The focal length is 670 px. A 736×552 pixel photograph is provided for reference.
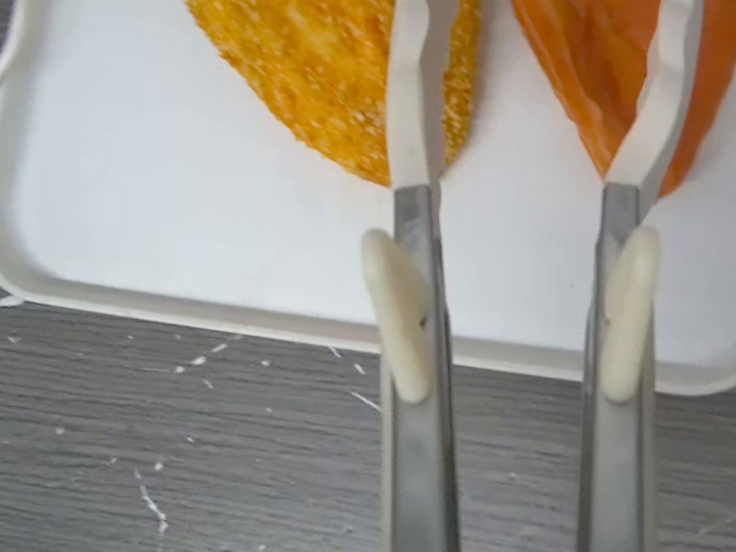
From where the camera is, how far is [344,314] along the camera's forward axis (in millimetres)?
255

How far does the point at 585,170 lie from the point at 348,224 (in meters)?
0.09

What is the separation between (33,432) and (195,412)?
67mm

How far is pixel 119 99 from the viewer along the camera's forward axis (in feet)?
0.98

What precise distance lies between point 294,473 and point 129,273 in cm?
9.8

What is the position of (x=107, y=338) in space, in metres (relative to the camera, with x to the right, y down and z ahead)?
(-0.095, 0.022, 0.290)

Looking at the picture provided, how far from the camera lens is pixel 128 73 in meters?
0.30

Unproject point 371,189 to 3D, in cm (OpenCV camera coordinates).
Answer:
(0.3, -3.0, 25.6)

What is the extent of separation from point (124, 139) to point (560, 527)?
0.22m

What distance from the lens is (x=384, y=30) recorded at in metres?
0.21

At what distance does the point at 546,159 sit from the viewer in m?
0.23

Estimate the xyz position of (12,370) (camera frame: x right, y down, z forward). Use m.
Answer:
(-0.133, 0.034, 0.304)

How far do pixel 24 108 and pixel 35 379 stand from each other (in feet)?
0.34

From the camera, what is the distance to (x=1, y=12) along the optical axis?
328 millimetres

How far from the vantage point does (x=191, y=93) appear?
0.29m

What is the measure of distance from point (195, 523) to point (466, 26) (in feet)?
0.63

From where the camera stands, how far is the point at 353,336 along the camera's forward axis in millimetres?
248

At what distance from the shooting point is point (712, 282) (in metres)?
0.21
